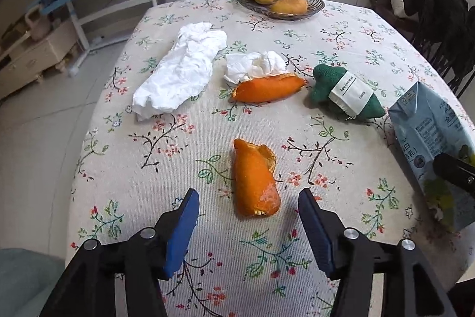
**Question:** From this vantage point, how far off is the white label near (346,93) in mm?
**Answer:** 151 millimeters.

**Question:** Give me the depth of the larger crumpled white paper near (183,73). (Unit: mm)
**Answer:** 159 millimeters.

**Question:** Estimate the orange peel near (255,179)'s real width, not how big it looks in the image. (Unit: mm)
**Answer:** 23 millimeters.

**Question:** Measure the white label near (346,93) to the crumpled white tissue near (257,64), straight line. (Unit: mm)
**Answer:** 79 millimeters.

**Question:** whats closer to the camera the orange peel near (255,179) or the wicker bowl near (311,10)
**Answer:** The orange peel.

